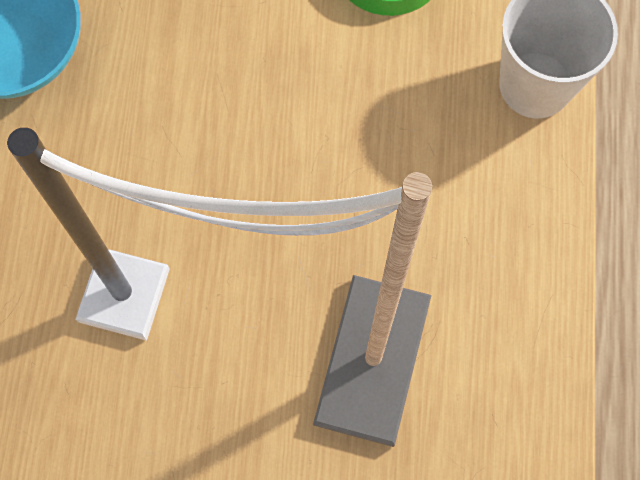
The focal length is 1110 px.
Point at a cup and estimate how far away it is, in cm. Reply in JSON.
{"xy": [553, 52], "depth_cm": 88.3}
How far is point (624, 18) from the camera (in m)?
1.86
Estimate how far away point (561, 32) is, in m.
0.86
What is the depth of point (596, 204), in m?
1.76
